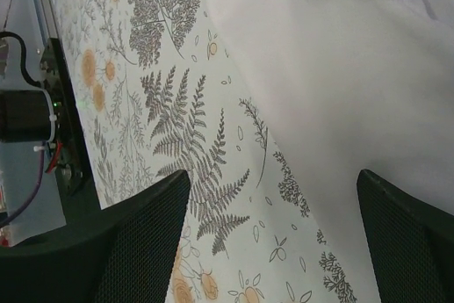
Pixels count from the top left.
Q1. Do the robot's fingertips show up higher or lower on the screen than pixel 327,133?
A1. lower

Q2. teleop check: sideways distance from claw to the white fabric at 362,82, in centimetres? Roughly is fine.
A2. right 4 cm

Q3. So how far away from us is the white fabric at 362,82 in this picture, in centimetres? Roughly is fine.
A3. around 15 cm

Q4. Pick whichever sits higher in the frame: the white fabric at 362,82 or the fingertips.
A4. the white fabric at 362,82

